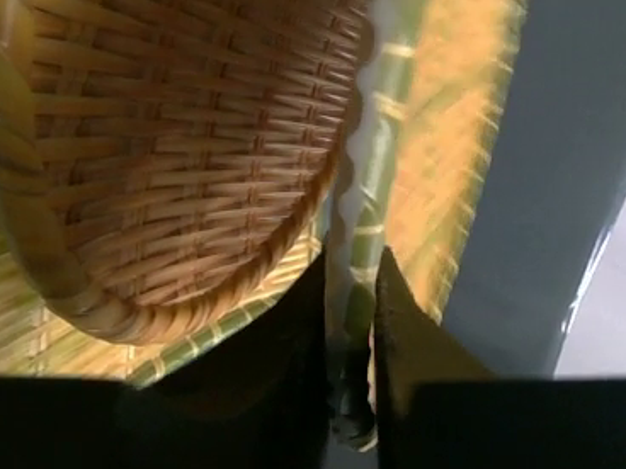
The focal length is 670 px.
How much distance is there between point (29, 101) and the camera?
10.3 cm

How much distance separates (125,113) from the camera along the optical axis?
140mm

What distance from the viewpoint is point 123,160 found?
5.67 inches

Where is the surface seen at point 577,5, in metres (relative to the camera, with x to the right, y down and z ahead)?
(0.121, -0.104, 0.287)

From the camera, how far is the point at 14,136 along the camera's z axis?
0.104 m

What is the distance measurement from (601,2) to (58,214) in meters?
0.256

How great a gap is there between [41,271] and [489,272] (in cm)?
28.8

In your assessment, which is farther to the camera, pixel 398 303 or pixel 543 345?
pixel 543 345

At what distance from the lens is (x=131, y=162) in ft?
0.482

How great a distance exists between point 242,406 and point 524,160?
0.298 meters

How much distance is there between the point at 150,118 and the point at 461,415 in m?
0.128

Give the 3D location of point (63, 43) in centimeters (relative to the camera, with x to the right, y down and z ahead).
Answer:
(-4.2, -3.3, 11.5)

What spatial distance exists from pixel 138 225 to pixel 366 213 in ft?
0.225

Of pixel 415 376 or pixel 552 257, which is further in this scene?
pixel 552 257

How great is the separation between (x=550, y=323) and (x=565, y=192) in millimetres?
81

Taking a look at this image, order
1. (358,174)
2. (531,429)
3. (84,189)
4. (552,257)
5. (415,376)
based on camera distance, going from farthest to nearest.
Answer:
(552,257)
(84,189)
(358,174)
(415,376)
(531,429)

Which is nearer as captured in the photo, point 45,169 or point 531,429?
point 531,429

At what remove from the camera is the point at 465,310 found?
38.3cm

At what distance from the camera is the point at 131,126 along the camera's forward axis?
0.143 m

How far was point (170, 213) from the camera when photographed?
167mm

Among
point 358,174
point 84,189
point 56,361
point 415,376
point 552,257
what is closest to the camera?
point 415,376

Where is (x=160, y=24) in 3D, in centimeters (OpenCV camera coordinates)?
(-3.2, -4.4, 14.1)

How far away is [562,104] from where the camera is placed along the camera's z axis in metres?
0.312
